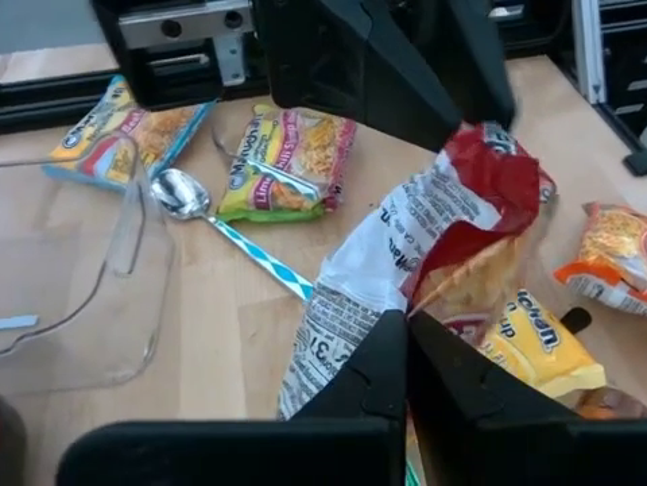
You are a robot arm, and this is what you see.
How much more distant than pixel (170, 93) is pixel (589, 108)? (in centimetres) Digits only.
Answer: 30.5
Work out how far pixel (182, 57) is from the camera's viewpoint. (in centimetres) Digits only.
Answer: 17.6
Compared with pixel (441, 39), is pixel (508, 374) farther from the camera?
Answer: no
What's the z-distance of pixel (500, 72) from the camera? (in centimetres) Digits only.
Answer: 11.3
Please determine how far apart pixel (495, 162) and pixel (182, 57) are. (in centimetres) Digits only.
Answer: 13.1
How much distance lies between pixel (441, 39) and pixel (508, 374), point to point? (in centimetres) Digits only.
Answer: 10.6
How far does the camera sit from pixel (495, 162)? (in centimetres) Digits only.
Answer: 10.6
